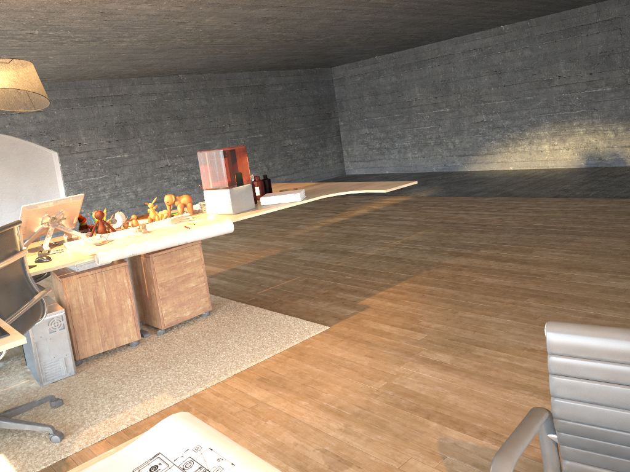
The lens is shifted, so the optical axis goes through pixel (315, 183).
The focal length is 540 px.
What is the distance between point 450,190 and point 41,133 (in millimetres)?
6592

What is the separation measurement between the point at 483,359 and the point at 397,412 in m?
0.63

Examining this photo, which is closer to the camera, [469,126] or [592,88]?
[592,88]

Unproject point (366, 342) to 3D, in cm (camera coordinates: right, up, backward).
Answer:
(29, -91, -312)

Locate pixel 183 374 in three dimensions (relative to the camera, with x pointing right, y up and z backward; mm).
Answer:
(-727, -1061, -3008)

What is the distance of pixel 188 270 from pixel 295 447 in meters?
1.85

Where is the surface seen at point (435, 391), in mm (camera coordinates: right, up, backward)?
(548, -951, -2474)

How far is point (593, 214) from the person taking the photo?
542 centimetres

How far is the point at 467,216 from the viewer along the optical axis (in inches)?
241

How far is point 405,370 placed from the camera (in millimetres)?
2713

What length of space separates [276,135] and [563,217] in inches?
290

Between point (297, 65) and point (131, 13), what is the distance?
260 inches

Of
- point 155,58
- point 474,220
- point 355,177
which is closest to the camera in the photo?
point 474,220

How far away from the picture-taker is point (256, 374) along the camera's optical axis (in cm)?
290

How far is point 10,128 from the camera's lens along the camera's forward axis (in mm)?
8412

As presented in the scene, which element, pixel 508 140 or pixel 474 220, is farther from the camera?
pixel 508 140

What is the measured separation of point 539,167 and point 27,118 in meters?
8.62

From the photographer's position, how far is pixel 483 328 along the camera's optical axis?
3083mm

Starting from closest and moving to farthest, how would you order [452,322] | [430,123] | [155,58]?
[452,322], [155,58], [430,123]

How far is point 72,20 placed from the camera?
5.00 meters

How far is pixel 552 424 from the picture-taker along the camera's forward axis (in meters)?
1.05

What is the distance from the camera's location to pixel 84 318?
3337 mm

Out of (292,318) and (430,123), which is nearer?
(292,318)
